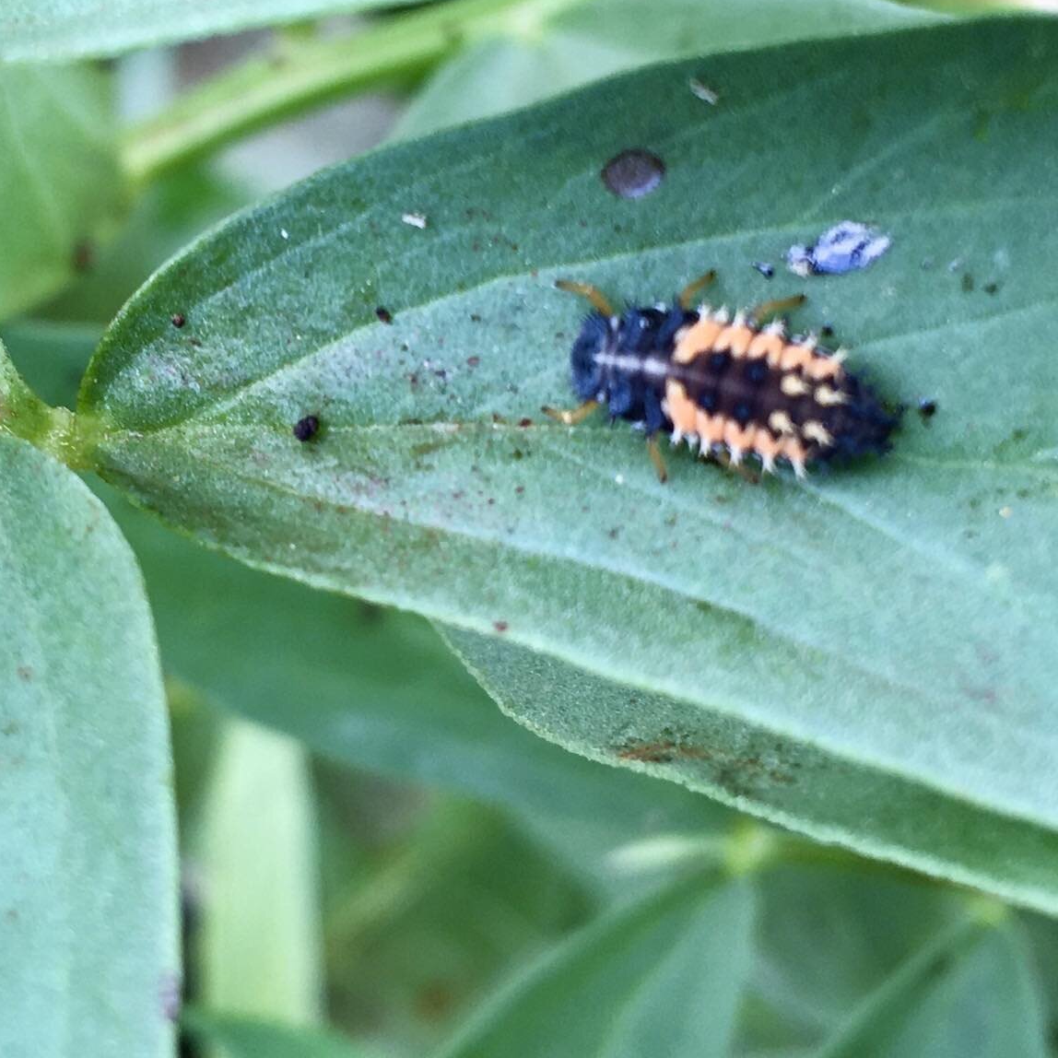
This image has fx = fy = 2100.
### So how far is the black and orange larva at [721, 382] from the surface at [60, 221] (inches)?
roughly 1.2 in

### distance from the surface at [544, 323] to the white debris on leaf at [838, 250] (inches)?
roughly 0.4 in

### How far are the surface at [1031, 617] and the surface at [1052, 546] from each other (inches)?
Close to 0.1 in.

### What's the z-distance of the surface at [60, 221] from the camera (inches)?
Around 3.4 in.

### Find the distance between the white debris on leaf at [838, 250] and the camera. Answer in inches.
It's roughly 2.4 in from the lens.

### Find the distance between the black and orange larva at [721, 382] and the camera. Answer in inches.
2.7 in, roughly.

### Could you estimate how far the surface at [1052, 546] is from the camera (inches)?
That's 2.3 in.

